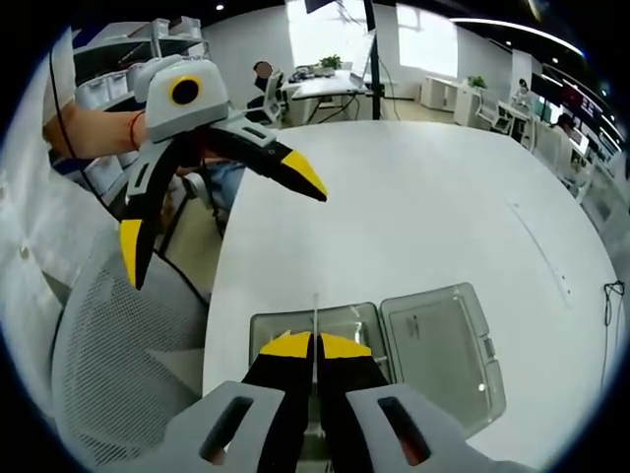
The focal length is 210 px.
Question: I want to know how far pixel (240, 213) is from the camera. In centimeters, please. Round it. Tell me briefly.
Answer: Estimated at 34 centimeters.

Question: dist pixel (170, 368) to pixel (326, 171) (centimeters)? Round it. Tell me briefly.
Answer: About 41 centimeters apart.

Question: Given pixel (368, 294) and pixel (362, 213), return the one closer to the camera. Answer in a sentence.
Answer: It looks like pixel (368, 294) is nearer.

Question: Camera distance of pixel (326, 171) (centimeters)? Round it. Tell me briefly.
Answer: Maybe 40 centimeters.

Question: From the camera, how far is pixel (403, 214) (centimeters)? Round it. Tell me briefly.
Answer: Maybe 30 centimeters.

